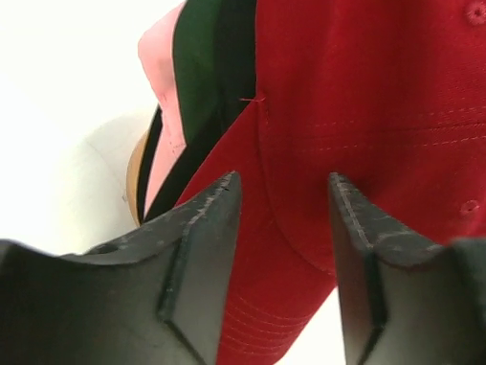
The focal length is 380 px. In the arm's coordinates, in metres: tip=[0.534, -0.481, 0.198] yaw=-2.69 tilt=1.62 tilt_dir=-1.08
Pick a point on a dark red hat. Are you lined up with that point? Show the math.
Dark red hat: pixel (413, 79)
Going straight down, the gripper lands at: (283, 181)
Offset right in the picture ≈ 0.013 m
Offset up in the picture ≈ 0.017 m
Picture right, in the arm's axes = (cos(yaw), sin(yaw)) = (cos(-2.69), sin(-2.69)) = (-0.900, -0.436)
Picture up, in the arm's axes = (-sin(yaw), cos(yaw)) = (0.436, -0.900)
Move = offset right × picture right + offset up × picture up = 0.013 × (-0.900, -0.436) + 0.017 × (0.436, -0.900) = (-0.004, -0.021) m
New position = tip + move = (0.534, -0.481) + (-0.004, -0.021) = (0.530, -0.502) m
Length of the move = √((-0.004)² + (-0.021)²) = 0.021 m
Lined up (within 0.02 m)? 0.021 ≥ 0.02, so no
